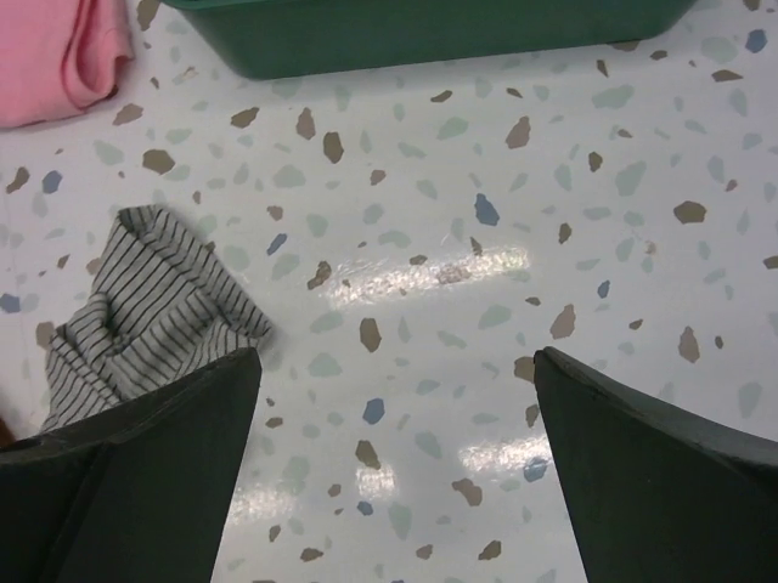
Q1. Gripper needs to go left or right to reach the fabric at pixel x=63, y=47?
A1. Left

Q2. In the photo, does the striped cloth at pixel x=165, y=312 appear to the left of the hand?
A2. Yes

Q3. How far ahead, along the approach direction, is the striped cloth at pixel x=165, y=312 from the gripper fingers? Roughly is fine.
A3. 0.10 metres

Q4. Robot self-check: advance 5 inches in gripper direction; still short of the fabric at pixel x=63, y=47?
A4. Yes

